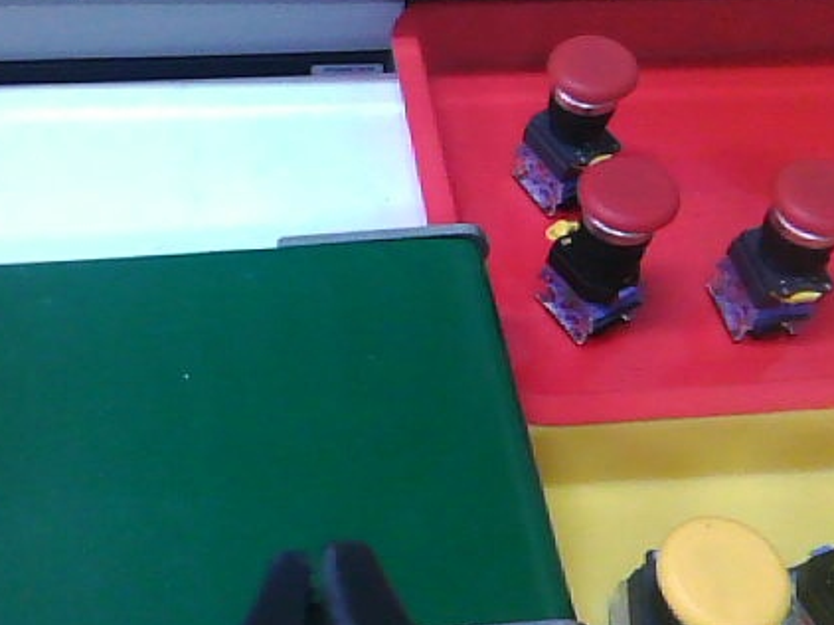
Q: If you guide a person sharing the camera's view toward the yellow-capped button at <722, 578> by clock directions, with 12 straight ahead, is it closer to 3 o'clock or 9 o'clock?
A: 3 o'clock
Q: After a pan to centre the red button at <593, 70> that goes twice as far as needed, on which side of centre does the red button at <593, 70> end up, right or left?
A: Left
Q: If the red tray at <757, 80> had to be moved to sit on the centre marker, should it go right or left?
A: Left
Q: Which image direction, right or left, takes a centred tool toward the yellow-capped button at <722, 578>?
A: Right
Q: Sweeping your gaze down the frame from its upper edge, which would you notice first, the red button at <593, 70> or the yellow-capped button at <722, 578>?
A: The red button
